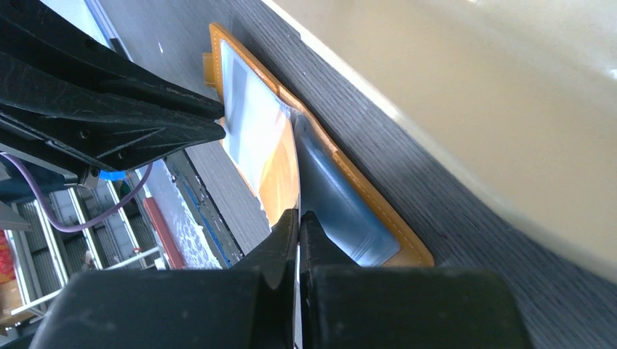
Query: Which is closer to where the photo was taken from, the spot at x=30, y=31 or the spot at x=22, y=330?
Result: the spot at x=30, y=31
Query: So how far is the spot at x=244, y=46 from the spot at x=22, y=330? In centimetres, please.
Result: roughly 444.4 cm
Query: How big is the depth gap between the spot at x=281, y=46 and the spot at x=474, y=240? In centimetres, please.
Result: roughly 4.6 cm
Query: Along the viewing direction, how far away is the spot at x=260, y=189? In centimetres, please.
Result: roughly 19.5 cm
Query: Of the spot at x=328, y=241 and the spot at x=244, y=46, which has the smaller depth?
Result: the spot at x=328, y=241
